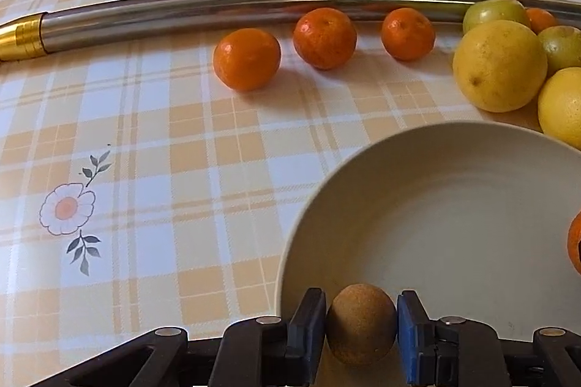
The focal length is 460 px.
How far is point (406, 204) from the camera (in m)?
0.210
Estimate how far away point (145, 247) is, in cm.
18.7
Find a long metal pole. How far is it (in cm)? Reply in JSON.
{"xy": [269, 8], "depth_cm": 28.1}
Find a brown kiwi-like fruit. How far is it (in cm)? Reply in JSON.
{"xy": [361, 323], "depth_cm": 13.8}
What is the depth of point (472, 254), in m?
0.202
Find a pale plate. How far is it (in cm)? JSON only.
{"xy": [459, 206], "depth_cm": 21.6}
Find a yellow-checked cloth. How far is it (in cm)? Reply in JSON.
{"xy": [61, 121], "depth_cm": 22.2}
